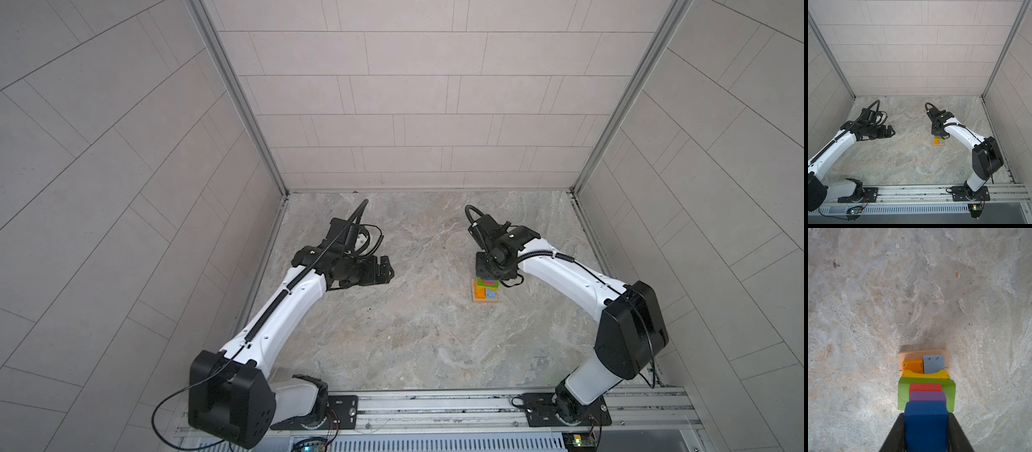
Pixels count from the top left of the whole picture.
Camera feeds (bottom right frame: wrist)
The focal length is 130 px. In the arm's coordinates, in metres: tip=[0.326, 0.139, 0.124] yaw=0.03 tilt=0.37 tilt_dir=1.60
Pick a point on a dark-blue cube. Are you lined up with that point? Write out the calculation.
Dark-blue cube: at (925, 422)
Where the gripper would land: (925, 420)
Error right in the picture ≈ 0.000 m
Error up in the picture ≈ 0.004 m
Picture right, in the arm's axes = (cos(yaw), sin(yaw)) = (cos(0.03), sin(0.03)) = (1.000, 0.030)
Picture up, in the arm's axes = (-sin(yaw), cos(yaw)) = (-0.030, 1.000)
Move = error right × picture right + error up × picture up = 0.000 × (1.000, 0.030) + 0.004 × (-0.030, 1.000) = (0.000, 0.004) m
New position = tip + move = (0.326, 0.139) + (0.000, 0.004) = (0.326, 0.143) m
Length of the move = √(0.000² + 0.004²) = 0.004 m
Lined up (within 0.02 m)? 0.004 < 0.02, so yes
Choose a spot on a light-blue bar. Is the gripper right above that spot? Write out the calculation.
Light-blue bar: at (933, 363)
Where the gripper would land: (925, 420)
Error right in the picture ≈ 0.011 m
Error up in the picture ≈ 0.023 m
Picture right, in the arm's axes = (cos(yaw), sin(yaw)) = (cos(0.03), sin(0.03)) = (1.000, 0.030)
Picture up, in the arm's axes = (-sin(yaw), cos(yaw)) = (-0.030, 1.000)
Move = error right × picture right + error up × picture up = 0.011 × (1.000, 0.030) + 0.023 × (-0.030, 1.000) = (0.010, 0.023) m
New position = tip + move = (0.326, 0.139) + (0.010, 0.023) = (0.336, 0.162) m
Length of the move = √(0.010² + 0.023²) = 0.025 m
Lined up (within 0.02 m)? 0.025 ≥ 0.02, so no
